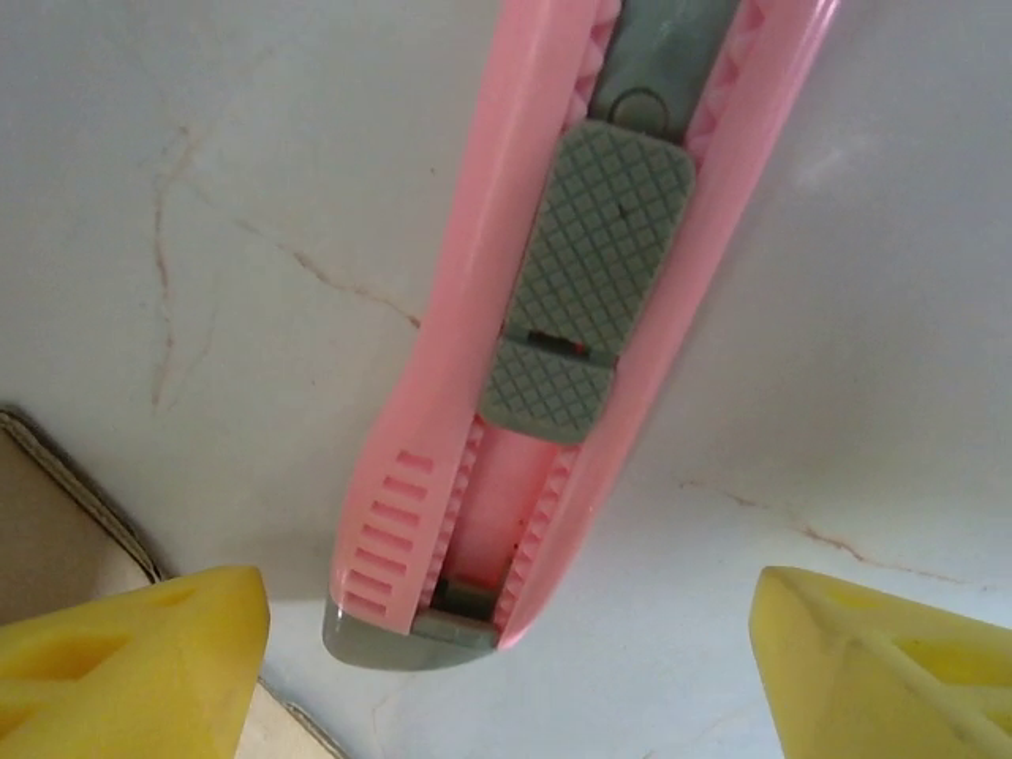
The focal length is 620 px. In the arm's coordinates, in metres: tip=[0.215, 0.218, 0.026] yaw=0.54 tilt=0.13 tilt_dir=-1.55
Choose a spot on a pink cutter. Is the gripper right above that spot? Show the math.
Pink cutter: at (468, 513)
Spot straight below the gripper: (512, 593)
Error right in the image ~ -0.007 m
Error up in the image ~ 0.014 m
Image right, in the arm's axes = (cos(yaw), sin(yaw)) = (cos(0.54), sin(0.54)) = (0.858, 0.514)
Image up, in the arm's axes = (-sin(yaw), cos(yaw)) = (-0.514, 0.858)
Move = error right * image right + error up * image up = -0.007 * (0.858, 0.514) + 0.014 * (-0.514, 0.858) = (-0.013, 0.008) m
Goal = tip + move = (0.215, 0.218) + (-0.013, 0.008) = (0.202, 0.226) m
Distance to move = sqrt((-0.013)**2 + 0.008**2) = 0.015 m
Lined up (within 0.02 m)? 0.015 < 0.02, so yes
